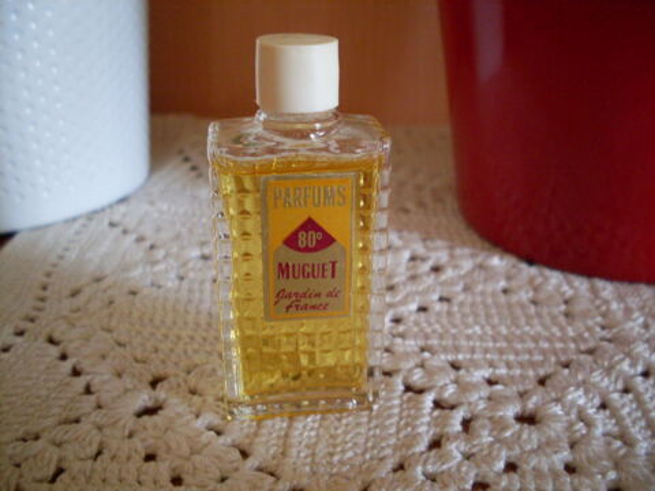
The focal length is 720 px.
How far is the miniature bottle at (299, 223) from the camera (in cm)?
13.8
